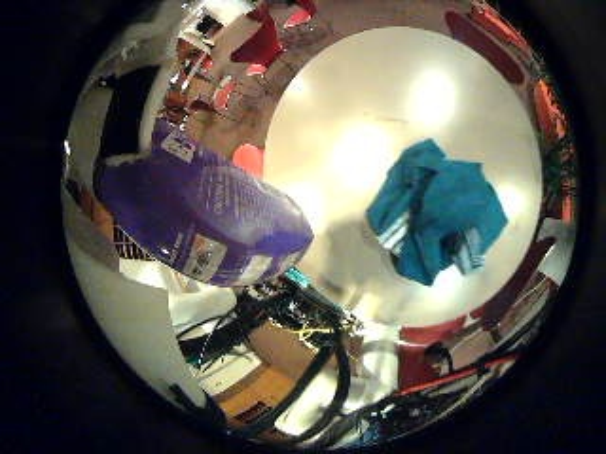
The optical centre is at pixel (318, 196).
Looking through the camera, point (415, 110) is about 28 cm away.
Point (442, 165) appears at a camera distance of 18 cm.
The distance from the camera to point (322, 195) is 35 cm.
